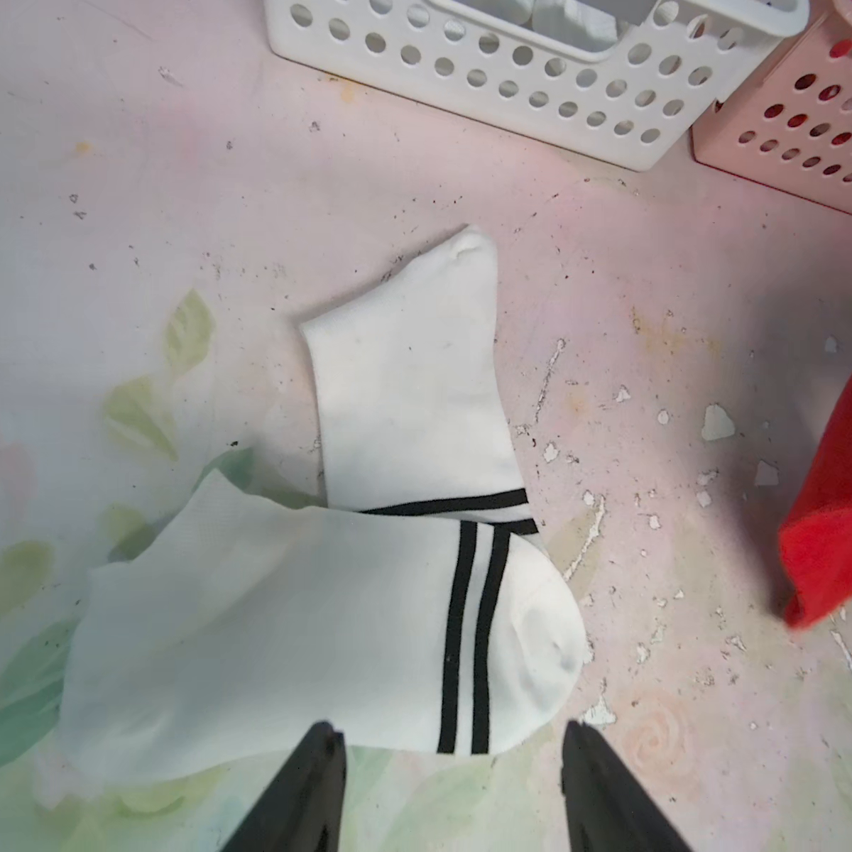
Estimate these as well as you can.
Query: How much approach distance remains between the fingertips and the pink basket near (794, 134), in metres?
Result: approximately 0.220 metres
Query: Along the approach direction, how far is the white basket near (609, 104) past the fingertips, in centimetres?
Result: approximately 19.3 centimetres
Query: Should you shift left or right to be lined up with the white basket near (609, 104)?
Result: right
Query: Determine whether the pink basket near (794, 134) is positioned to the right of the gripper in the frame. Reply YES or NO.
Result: YES
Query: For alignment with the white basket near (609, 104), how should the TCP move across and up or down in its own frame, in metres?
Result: right: 0.069 metres / up: 0.123 metres
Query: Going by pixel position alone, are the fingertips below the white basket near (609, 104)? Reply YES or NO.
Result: YES
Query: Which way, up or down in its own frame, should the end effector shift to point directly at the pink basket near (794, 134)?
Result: up
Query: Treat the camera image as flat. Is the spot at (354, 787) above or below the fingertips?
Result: below
